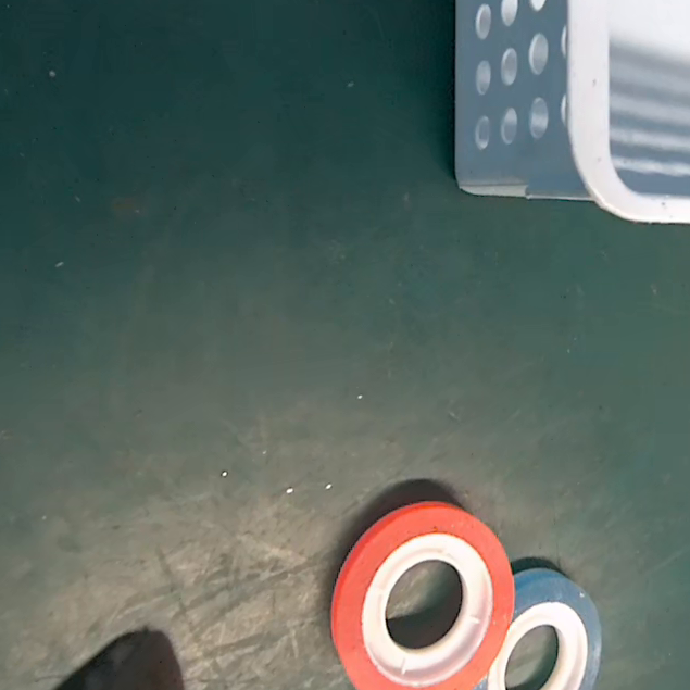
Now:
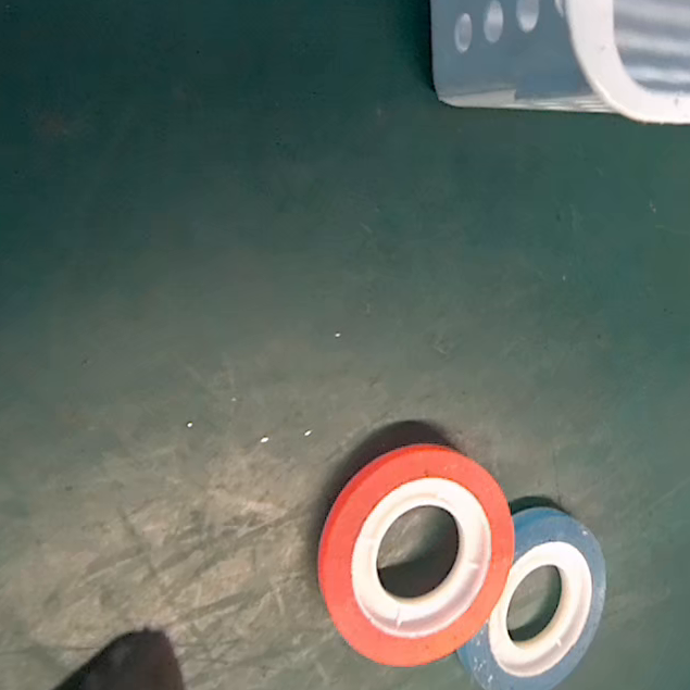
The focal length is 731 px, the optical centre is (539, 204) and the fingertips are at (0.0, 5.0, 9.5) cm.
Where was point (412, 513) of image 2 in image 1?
[420, 566]
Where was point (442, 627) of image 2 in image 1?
[444, 678]
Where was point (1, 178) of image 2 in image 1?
[80, 250]
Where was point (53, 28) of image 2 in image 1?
[134, 124]
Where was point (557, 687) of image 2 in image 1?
out of view
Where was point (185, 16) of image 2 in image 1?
[244, 114]
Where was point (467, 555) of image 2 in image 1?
[470, 610]
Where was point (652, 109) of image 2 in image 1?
[641, 210]
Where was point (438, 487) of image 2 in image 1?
[445, 543]
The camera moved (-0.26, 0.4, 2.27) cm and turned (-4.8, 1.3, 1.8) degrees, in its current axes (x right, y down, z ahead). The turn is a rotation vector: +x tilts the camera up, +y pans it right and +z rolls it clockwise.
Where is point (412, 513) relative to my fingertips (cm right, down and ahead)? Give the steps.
Match in image 1: (420, 566)
Lens distortion: small, but non-square pixels can throw off triangulation
Depth ≈ 20.5 cm
Right of the camera ≈ -3.6 cm
Down from the camera ≈ 8.1 cm
From the fingertips = (right, down, depth) - fingertips = (-3.6, 8.1, 20.5) - (0.0, 5.0, 9.5) = (-3.6, 3.1, 11.0) cm
Between the fingers? no
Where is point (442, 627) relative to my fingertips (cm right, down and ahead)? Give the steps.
Match in image 1: (444, 678)
Lens distortion: small, but non-square pixels can throw off triangulation
Depth ≈ 20.3 cm
Right of the camera ≈ -2.7 cm
Down from the camera ≈ 11.0 cm
From the fingertips = (right, down, depth) - fingertips = (-2.7, 11.0, 20.3) - (0.0, 5.0, 9.5) = (-2.7, 6.0, 10.8) cm
Between the fingers? no
